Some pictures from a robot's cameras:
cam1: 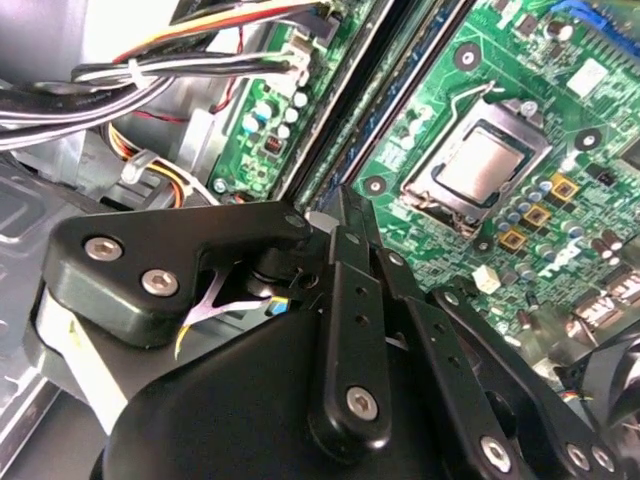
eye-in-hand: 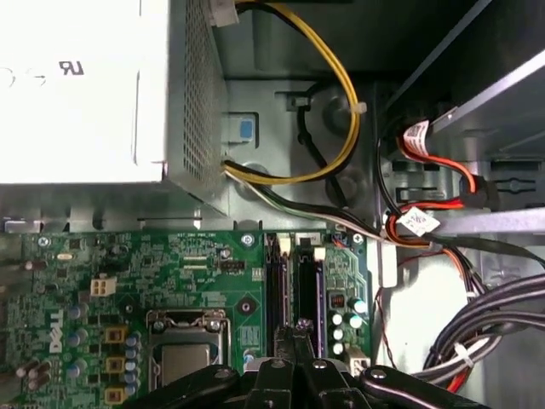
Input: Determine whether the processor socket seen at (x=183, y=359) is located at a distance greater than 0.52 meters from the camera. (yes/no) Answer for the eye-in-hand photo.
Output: no
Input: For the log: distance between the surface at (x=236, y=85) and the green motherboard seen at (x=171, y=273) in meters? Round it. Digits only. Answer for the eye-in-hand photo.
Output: 0.14
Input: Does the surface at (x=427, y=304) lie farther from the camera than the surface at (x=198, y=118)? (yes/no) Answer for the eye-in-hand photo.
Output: yes
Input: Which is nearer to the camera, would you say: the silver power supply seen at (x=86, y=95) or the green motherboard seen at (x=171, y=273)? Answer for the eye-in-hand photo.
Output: silver power supply
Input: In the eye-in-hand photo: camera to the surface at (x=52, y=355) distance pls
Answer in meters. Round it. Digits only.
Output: 0.21
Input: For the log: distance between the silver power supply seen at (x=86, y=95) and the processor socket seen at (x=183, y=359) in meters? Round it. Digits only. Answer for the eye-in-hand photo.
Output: 0.18
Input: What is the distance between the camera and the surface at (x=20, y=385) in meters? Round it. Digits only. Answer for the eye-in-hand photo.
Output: 0.21
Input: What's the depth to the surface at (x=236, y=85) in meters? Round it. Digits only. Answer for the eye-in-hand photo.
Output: 0.24
